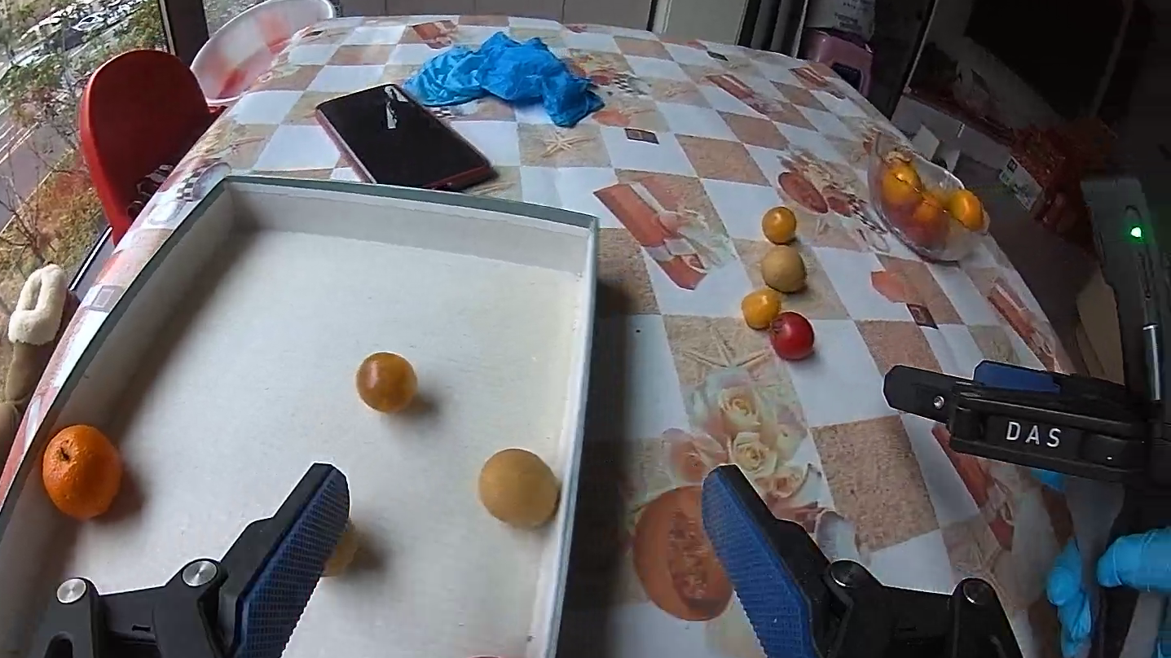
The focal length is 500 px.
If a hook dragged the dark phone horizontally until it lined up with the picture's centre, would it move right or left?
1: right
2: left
1
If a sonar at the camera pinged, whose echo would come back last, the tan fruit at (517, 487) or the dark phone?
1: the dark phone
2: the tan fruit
1
